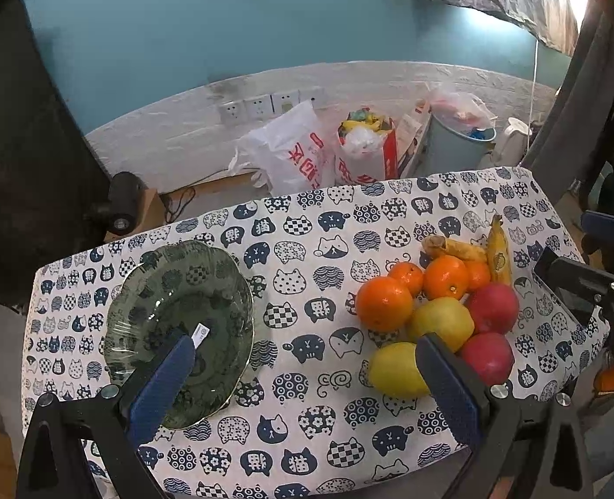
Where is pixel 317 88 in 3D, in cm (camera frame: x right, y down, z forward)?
(3.3, -50.4, 73.0)

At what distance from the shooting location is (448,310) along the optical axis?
264 mm

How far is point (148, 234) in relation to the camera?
0.398 m

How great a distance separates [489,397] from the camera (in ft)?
0.202

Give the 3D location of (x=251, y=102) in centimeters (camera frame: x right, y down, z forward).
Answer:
(-17.1, -46.0, 73.4)

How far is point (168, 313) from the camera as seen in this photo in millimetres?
350

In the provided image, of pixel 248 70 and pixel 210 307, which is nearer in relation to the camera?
pixel 210 307

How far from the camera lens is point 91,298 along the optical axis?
0.367 m

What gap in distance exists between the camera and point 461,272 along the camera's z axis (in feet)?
0.972

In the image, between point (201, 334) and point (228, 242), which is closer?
point (201, 334)

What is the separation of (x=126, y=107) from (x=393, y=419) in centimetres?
100.4

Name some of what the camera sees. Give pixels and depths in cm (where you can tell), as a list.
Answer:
- black curtain [8, 136]
- cat-print table [305, 233]: 38.6 cm
- white plastic bag [287, 154]: 72.8 cm
- grey bin [457, 141]: 68.6 cm
- green glass plate [165, 285]

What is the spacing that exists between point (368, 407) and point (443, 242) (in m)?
0.221

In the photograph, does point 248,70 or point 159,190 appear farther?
point 159,190

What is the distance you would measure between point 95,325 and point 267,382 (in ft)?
1.088

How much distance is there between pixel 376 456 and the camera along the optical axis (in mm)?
215

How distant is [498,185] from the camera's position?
0.406m

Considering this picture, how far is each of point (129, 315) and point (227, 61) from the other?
69.7 cm
